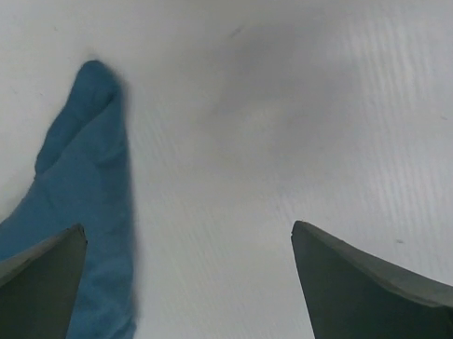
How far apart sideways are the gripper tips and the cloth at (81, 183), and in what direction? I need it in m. 0.085 m to the left
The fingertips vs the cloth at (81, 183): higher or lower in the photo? lower
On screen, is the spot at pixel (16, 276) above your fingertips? no
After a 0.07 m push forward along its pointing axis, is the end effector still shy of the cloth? yes
